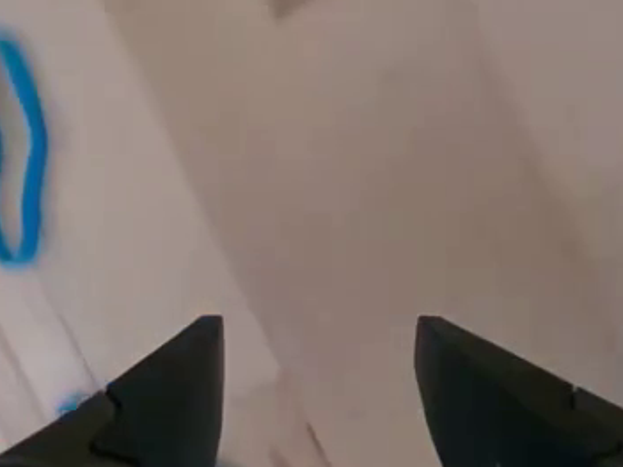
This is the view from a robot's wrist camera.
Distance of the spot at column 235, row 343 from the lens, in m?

Approx. 0.186 meters

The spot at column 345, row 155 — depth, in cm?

Approx. 17.0 centimeters

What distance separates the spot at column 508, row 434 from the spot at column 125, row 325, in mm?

Approx. 149 millimeters

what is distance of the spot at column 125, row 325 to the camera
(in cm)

Approx. 19.4 centimeters

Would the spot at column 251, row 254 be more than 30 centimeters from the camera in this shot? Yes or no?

No

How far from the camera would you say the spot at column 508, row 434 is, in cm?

Approx. 7.5 centimeters

